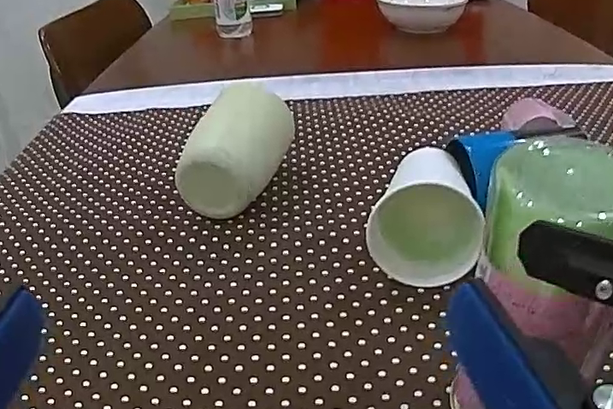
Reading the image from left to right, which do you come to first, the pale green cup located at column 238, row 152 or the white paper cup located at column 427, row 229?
the pale green cup
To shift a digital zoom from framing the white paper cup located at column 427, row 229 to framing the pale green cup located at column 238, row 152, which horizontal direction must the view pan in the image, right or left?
left
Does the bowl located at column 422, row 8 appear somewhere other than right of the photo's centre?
no
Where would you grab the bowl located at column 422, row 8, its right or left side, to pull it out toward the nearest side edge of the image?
right
